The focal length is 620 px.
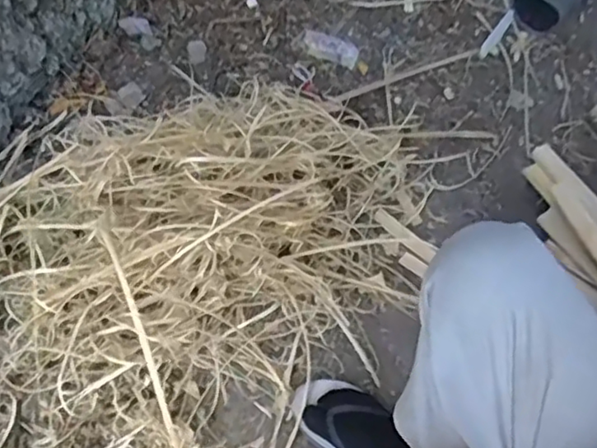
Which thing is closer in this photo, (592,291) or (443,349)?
(443,349)

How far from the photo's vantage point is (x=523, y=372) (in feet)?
1.503

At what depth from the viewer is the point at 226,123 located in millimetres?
888

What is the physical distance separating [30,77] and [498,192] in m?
0.815

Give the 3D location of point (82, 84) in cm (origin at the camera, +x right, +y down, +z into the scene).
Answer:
(-37.8, -24.4, 107.5)

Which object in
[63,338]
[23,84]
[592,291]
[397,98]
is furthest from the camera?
[397,98]

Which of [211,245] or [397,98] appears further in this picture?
[397,98]

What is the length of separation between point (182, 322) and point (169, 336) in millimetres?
25

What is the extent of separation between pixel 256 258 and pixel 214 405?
21.8 cm

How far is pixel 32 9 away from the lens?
98.5 centimetres

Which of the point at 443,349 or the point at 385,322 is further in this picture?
the point at 385,322

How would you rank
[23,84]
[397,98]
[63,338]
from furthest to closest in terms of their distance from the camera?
1. [397,98]
2. [23,84]
3. [63,338]

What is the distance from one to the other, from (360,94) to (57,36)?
0.555 m

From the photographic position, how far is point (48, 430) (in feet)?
2.583

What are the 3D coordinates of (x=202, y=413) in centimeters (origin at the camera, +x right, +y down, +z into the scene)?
(-13.4, 26.5, 86.5)

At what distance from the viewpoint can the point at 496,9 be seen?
130.7cm

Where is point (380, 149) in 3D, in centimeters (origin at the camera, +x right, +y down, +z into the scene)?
(13.8, -12.5, 104.4)

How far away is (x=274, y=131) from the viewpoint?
1000 mm

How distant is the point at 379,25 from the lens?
1.275 m

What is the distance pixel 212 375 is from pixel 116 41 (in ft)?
2.111

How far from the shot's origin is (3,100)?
98.2cm

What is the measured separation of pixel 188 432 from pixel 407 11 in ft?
3.040

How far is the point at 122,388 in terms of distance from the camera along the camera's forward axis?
0.820 metres
